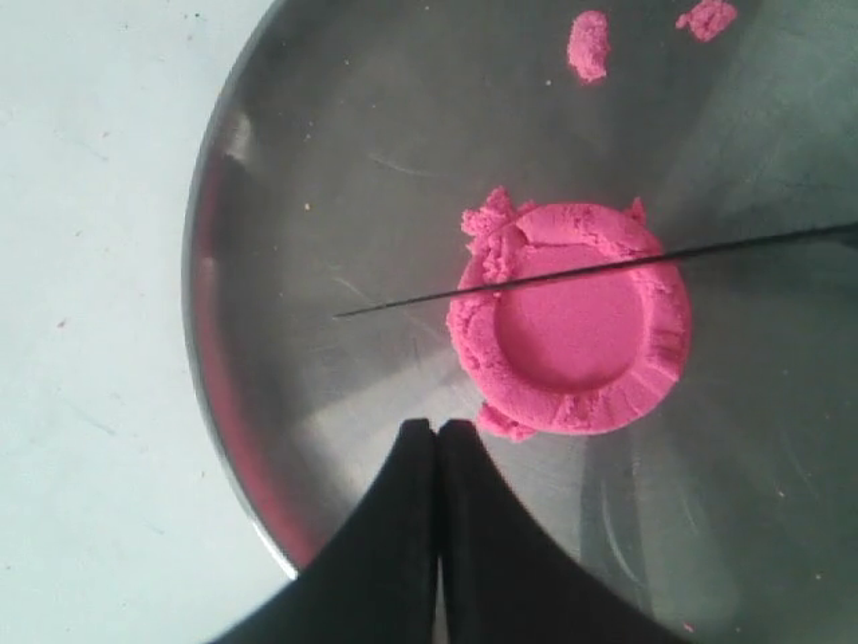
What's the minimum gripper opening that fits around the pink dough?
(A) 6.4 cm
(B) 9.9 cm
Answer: A
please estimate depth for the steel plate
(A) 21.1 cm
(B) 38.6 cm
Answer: A
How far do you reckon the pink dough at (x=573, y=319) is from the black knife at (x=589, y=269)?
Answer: 1.4 cm
